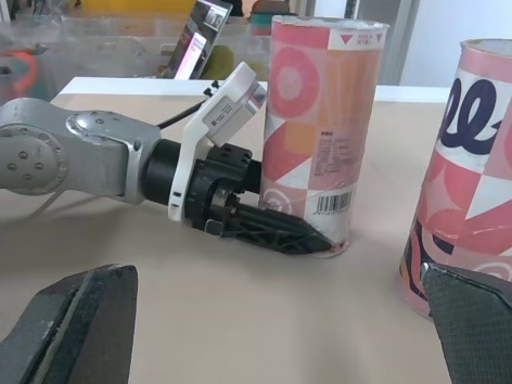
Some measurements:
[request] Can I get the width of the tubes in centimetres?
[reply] My estimate is 6.2 centimeters.
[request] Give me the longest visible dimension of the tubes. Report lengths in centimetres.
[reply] Somewhere around 11.7 centimeters.
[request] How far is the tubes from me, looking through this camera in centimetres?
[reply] Its depth is about 24.6 centimeters.
